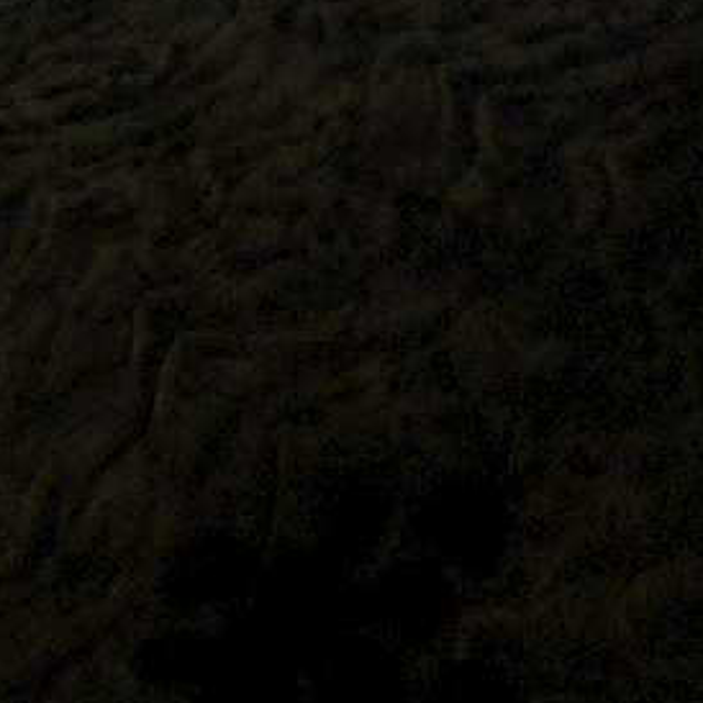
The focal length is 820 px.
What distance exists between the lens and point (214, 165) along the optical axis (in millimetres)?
2959

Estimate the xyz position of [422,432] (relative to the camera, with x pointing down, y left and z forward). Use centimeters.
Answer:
(20, -18, 225)

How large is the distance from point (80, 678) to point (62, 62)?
2534 mm

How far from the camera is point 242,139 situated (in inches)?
118

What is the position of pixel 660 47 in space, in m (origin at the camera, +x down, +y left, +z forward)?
(-1.08, -1.09, 2.81)

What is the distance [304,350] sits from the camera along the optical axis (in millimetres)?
2478

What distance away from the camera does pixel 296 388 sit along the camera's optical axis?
2435 millimetres

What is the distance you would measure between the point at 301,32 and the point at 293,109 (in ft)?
1.57

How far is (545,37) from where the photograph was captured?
119 inches

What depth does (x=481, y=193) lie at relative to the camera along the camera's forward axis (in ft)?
8.71

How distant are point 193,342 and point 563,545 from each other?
3.99 feet

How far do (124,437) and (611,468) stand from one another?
1345mm

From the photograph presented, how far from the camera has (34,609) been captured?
2.23 meters

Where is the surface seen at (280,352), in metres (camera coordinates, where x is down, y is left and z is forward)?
(-0.01, 0.22, 2.48)

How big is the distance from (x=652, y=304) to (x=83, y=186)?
2.05 meters

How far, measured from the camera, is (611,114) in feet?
8.97

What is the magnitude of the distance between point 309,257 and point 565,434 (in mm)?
998

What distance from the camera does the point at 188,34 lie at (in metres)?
3.42
